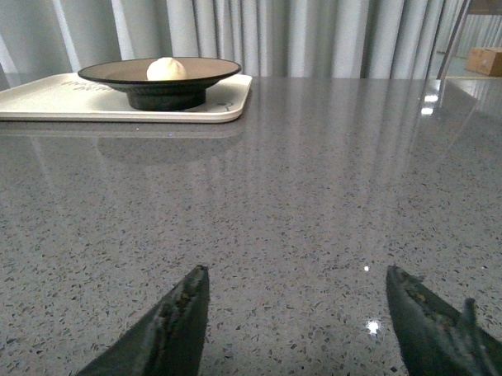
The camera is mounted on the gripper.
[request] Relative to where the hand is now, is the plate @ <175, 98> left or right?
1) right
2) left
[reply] 2
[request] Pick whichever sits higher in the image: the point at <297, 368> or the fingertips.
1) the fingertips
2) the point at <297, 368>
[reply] 1
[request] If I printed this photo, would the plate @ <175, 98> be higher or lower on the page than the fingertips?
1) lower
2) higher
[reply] 2
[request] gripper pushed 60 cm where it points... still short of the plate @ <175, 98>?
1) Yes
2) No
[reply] 2
